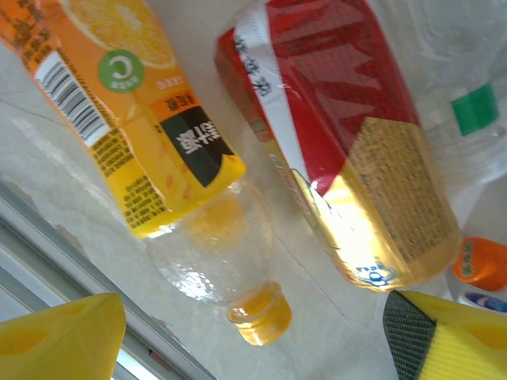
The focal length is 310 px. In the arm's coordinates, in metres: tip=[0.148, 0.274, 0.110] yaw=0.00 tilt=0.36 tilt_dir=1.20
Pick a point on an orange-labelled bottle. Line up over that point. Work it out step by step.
Orange-labelled bottle: pixel (142, 103)
Going straight down, the gripper lands at: (240, 260)
Gap right in the image ≈ -0.037 m
Gap up in the image ≈ 0.066 m
Image right, in the arm's axes = (cos(yaw), sin(yaw)) = (cos(0.00), sin(0.00)) = (1.000, 0.000)
Image up, in the arm's axes = (-sin(yaw), cos(yaw)) = (0.000, 1.000)
Move = gap right · image right + gap up · image up = -0.037 · (1.000, 0.000) + 0.066 · (0.000, 1.000) = (-0.037, 0.066) m
New position = tip + move = (0.148, 0.274) + (-0.037, 0.066) = (0.111, 0.340) m
Length of the move = √((-0.037)² + 0.066²) = 0.076 m
Lined up before moving (within 0.02 m)? 0.076 ≥ 0.02, so no
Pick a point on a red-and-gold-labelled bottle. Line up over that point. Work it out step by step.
Red-and-gold-labelled bottle: pixel (348, 157)
Going straight down, the gripper lands at: (240, 260)
Gap right in the image ≈ 0.043 m
Gap up in the image ≈ 0.044 m
Image right, in the arm's axes = (cos(yaw), sin(yaw)) = (cos(0.00), sin(0.00)) = (1.000, 0.000)
Image up, in the arm's axes = (-sin(yaw), cos(yaw)) = (0.000, 1.000)
Move = gap right · image right + gap up · image up = 0.043 · (1.000, 0.000) + 0.044 · (0.000, 1.000) = (0.043, 0.044) m
New position = tip + move = (0.148, 0.274) + (0.043, 0.044) = (0.191, 0.318) m
Length of the move = √(0.043² + 0.044²) = 0.062 m
Lined up before moving (within 0.02 m)? 0.062 ≥ 0.02, so no
